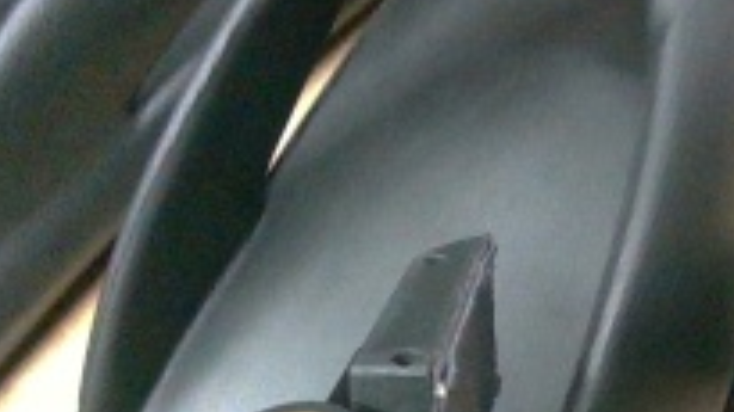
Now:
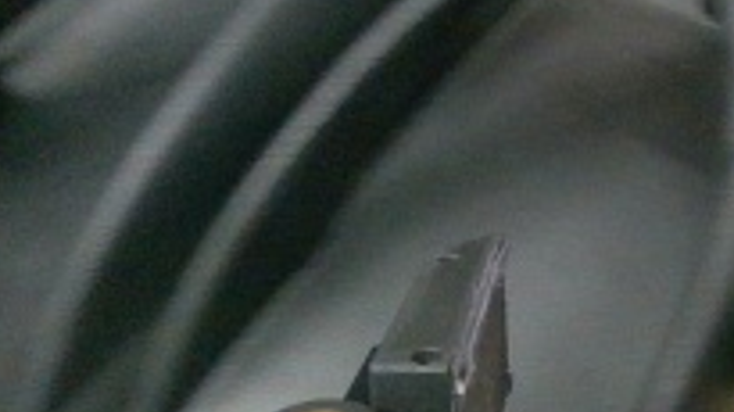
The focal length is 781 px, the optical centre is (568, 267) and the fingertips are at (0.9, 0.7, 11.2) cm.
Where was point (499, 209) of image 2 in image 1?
[441, 147]
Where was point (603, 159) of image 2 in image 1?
[546, 81]
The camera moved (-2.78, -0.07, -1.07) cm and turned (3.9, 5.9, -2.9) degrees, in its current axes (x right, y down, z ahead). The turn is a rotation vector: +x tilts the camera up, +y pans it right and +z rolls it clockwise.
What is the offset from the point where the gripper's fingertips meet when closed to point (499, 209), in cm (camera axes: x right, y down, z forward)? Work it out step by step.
In image 1: (441, 147)
Lens distortion: small
Without the rotation = (441, 147) rotated by (-3.9, -5.9, 2.9) degrees = (363, 191)
Disparity in x = 363 − 499 = -136 px
Pixels from centre = 363 − 568 = -205 px
Depth = (focal length × move right − pixels from centre × move ahead) / disparity = (781 × (-2.78) − (-205) × (-1.07)) / (-136) = (-2171.18 − 219.35) / (-136) = -2390.53 / (-136) = 17.6 cm
Right of the camera = (x − centre x) × depth / focal length = (499 − 568) × 17.6 / 781 = -1.6 cm
Down from the camera = (y − centre y) × depth / focal length = (209 − 267) × 17.6 / 781 = -1.3 cm
Offset = (right, down, depth) − fingertips = (-1.6, -1.3, 17.6) − (0.9, 0.7, 11.2) = (-2.5, -2.0, 6.4) cm
Would the fingertips close on that exact spot? no
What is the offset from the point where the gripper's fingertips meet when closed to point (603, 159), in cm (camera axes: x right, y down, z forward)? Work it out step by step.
In image 1: (546, 81)
Lens distortion: small
Without the rotation = (546, 81) rotated by (-3.9, -5.9, 2.9) degrees = (474, 132)
Disparity in x = 474 − 603 = -129 px
Pixels from centre = 474 − 568 = -94 px
Depth = (focal length × move right − pixels from centre × move ahead) / disparity = (781 × (-2.78) − (-94) × (-1.07)) / (-129) = (-2171.18 − 100.58) / (-129) = -2271.76 / (-129) = 17.6 cm
Right of the camera = (x − centre x) × depth / focal length = (603 − 568) × 17.6 / 781 = 0.8 cm
Down from the camera = (y − centre y) × depth / focal length = (159 − 267) × 17.6 / 781 = -2.4 cm
Offset = (right, down, depth) − fingertips = (0.8, -2.4, 17.6) − (0.9, 0.7, 11.2) = (-0.1, -3.1, 6.4) cm
Would the fingertips close on that exact spot? no
